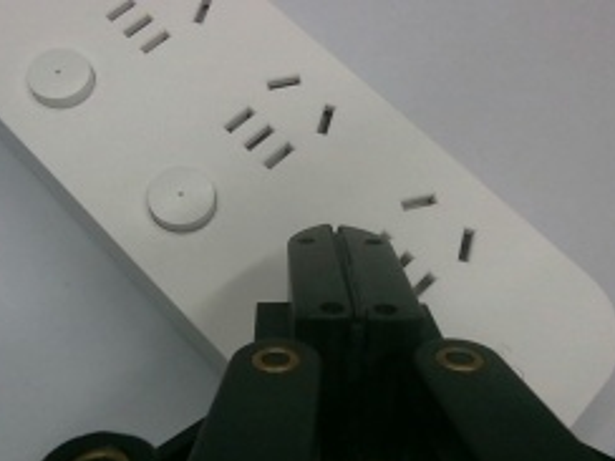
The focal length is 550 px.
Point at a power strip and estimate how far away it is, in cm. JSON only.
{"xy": [210, 137], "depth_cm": 12.1}
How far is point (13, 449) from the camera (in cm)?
12.9
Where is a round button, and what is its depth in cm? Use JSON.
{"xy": [61, 79], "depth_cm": 12.1}
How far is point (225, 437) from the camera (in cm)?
6.1
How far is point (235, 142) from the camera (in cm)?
12.1
